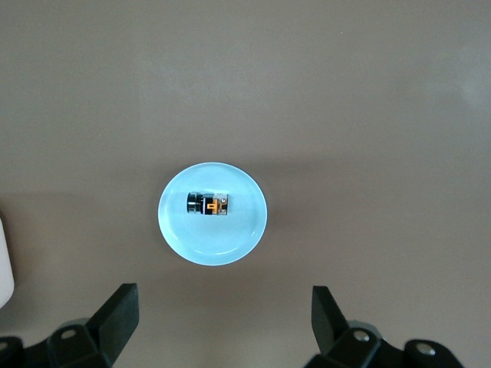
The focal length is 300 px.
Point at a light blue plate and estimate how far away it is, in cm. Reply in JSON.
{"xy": [205, 239], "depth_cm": 53.0}
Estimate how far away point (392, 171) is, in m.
0.534
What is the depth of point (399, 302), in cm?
59.4
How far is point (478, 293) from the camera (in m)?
0.604
